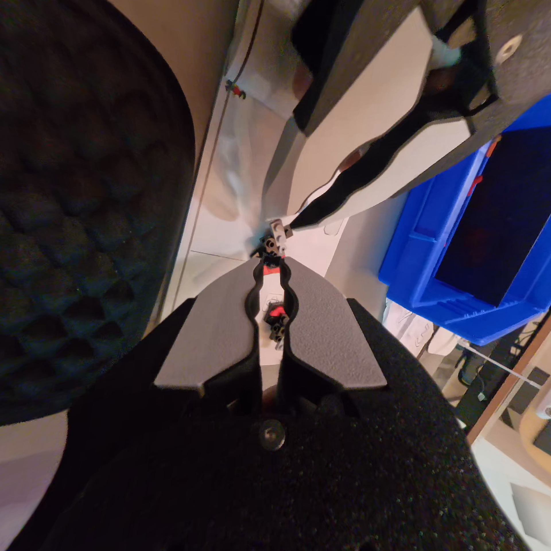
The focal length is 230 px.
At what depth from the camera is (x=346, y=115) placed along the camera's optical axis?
0.080 meters

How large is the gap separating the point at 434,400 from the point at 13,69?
0.510 ft

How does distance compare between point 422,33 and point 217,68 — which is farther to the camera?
point 217,68

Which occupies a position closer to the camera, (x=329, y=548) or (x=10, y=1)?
(x=329, y=548)

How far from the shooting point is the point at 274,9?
10.3 cm

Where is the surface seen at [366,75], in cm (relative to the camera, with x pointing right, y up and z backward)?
(2.8, 6.1, -7.1)

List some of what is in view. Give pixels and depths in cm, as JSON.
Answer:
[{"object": "grey plate", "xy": [277, 229], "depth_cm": 15.0}]

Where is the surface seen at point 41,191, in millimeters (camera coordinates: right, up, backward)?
(-85, 30, -84)

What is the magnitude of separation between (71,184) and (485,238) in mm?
381

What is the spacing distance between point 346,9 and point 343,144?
3.6cm

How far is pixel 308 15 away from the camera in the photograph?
8.6 cm

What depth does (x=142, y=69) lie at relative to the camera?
3.41 inches

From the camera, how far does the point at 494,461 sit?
3206 mm

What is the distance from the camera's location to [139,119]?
91 millimetres

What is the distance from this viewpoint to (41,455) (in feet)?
0.453

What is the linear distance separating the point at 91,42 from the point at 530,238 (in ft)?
1.229

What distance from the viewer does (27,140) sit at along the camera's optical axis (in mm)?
78

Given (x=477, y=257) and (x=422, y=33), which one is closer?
(x=422, y=33)
